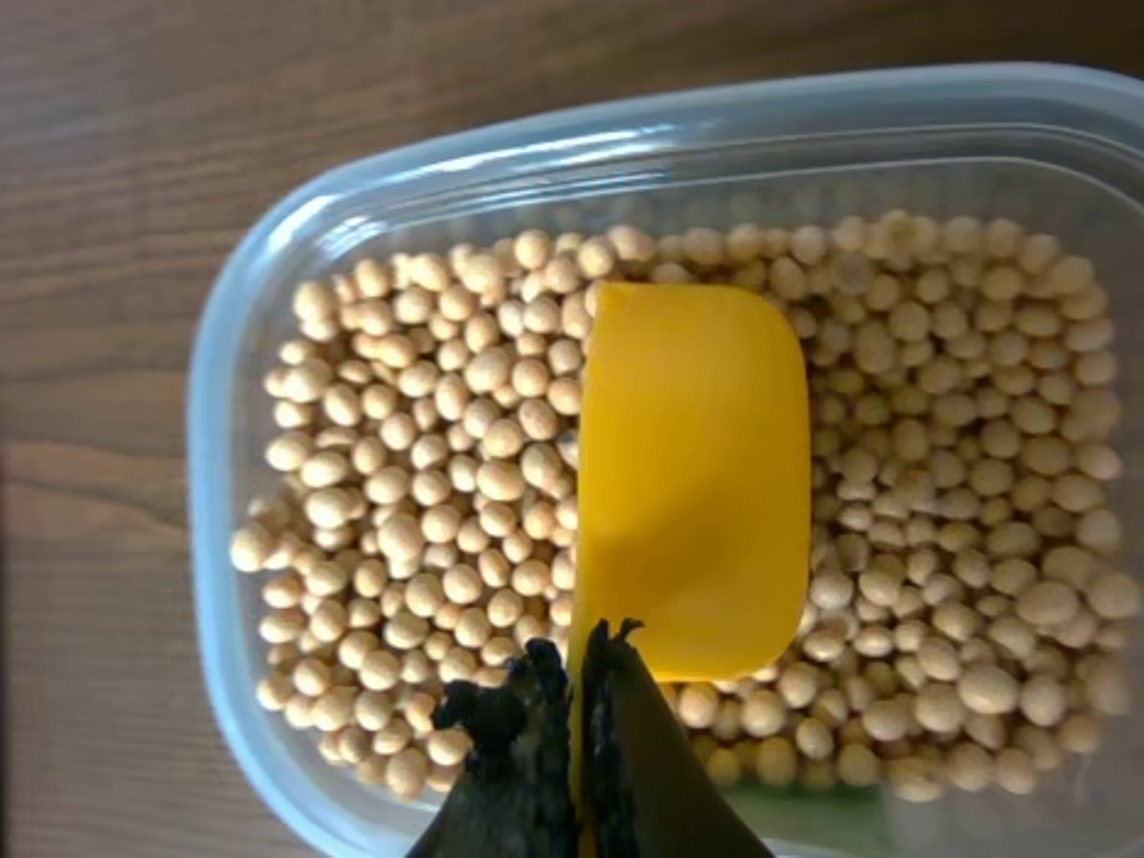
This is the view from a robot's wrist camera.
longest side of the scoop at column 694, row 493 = 2.3 in
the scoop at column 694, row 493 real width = 1.3 in
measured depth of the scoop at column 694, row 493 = 4.3 in
